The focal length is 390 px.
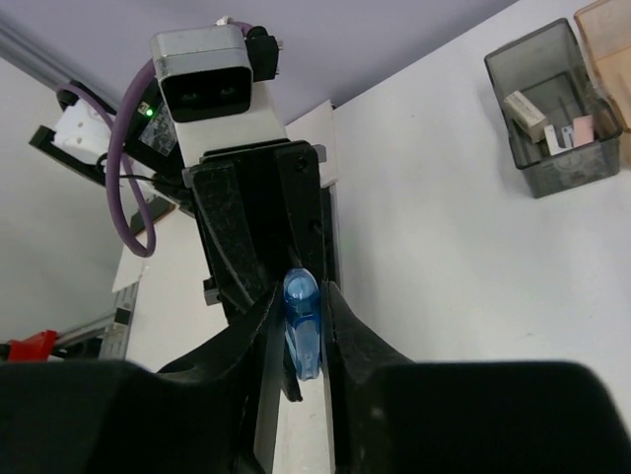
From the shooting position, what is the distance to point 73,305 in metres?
1.429

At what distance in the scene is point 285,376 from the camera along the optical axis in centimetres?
18.3

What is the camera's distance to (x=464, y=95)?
0.498m

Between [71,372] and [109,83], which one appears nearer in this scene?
[71,372]

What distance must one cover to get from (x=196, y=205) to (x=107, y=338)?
70.4 centimetres

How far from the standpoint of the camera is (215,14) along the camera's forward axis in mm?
545

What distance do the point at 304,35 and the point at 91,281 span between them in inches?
45.17

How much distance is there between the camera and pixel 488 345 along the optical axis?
0.357m

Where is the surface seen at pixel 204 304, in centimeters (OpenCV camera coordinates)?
(-18.7, 10.8, 64.5)

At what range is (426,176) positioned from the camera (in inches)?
18.92

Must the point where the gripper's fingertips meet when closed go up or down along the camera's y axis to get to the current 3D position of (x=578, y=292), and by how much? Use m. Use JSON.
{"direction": "down", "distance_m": 0.026}

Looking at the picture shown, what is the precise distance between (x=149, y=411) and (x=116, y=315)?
0.826 m

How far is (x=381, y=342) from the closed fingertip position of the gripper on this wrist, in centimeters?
6.4

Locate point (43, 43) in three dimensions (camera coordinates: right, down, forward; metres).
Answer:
(-0.410, -0.293, 0.578)

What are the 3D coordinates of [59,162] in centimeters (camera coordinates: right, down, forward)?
(-29.4, -8.8, 43.9)

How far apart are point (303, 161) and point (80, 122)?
34.2cm

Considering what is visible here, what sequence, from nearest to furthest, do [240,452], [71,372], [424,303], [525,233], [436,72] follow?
1. [71,372]
2. [240,452]
3. [525,233]
4. [424,303]
5. [436,72]

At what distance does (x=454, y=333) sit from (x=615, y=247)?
0.514ft

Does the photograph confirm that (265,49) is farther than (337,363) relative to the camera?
Yes

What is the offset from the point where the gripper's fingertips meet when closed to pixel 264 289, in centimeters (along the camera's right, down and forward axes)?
(-2.1, 0.6, 4.4)

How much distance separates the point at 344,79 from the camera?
639mm

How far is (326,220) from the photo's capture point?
1.772 feet

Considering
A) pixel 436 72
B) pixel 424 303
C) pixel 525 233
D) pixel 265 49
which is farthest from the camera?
pixel 436 72

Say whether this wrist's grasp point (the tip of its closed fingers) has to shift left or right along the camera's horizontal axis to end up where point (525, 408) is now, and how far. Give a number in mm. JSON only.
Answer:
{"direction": "right", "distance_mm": 22}

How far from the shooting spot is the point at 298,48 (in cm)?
59.3

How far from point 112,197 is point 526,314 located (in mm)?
346

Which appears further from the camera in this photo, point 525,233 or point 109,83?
point 109,83
